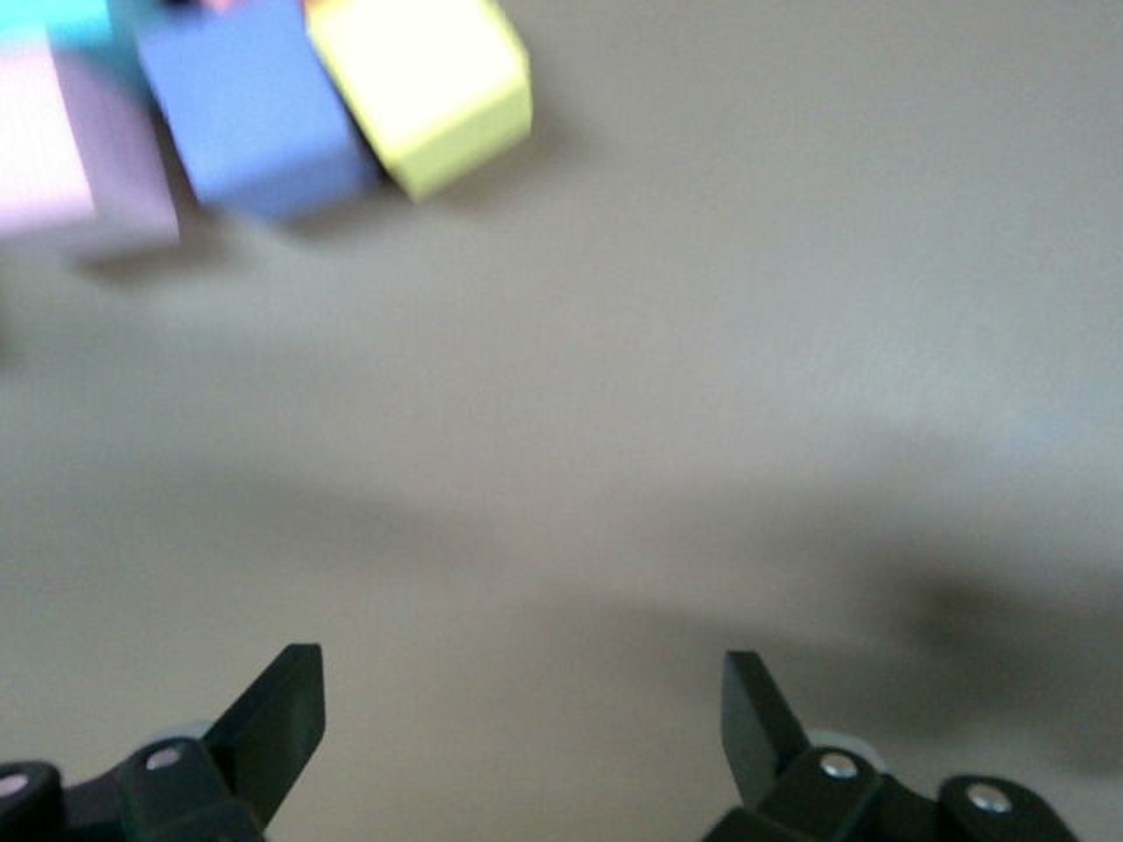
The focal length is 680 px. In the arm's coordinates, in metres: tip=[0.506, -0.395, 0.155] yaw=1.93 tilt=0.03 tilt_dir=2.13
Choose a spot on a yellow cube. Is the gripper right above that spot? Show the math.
Yellow cube: at (427, 79)
Spot straight below the gripper: (536, 530)
Offset right in the picture ≈ -0.035 m
Offset up in the picture ≈ 0.184 m
Picture right, in the arm's axes = (cos(yaw), sin(yaw)) = (cos(1.93), sin(1.93)) = (-0.352, 0.936)
Picture up, in the arm's axes = (-sin(yaw), cos(yaw)) = (-0.936, -0.352)
Move = offset right * picture right + offset up * picture up = -0.035 * (-0.352, 0.936) + 0.184 * (-0.936, -0.352) = (-0.160, -0.098) m
Goal = tip + move = (0.506, -0.395) + (-0.160, -0.098) = (0.346, -0.493) m
Length of the move = sqrt((-0.160)^2 + (-0.098)^2) = 0.188 m
Lined up (within 0.02 m)? 0.188 >= 0.02, so no
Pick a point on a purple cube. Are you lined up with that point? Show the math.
Purple cube: at (251, 113)
Spot straight below the gripper: (536, 530)
Offset right in the picture ≈ -0.100 m
Offset up in the picture ≈ 0.173 m
Picture right, in the arm's axes = (cos(yaw), sin(yaw)) = (cos(1.93), sin(1.93)) = (-0.352, 0.936)
Picture up, in the arm's axes = (-sin(yaw), cos(yaw)) = (-0.936, -0.352)
Move = offset right * picture right + offset up * picture up = -0.100 * (-0.352, 0.936) + 0.173 * (-0.936, -0.352) = (-0.127, -0.154) m
Goal = tip + move = (0.506, -0.395) + (-0.127, -0.154) = (0.379, -0.549) m
Length of the move = sqrt((-0.127)^2 + (-0.154)^2) = 0.200 m
Lined up (within 0.02 m)? 0.200 >= 0.02, so no
